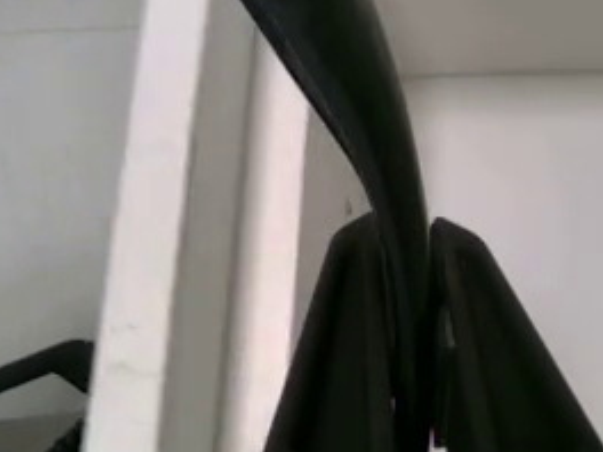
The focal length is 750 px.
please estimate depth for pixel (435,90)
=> 0.360 m
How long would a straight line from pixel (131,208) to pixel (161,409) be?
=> 0.047 m
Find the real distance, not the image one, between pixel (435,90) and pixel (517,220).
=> 0.076 m
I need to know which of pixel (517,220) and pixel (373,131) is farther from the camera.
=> pixel (517,220)
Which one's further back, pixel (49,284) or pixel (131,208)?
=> pixel (49,284)
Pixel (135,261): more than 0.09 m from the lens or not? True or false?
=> true
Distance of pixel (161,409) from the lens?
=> 0.169 m
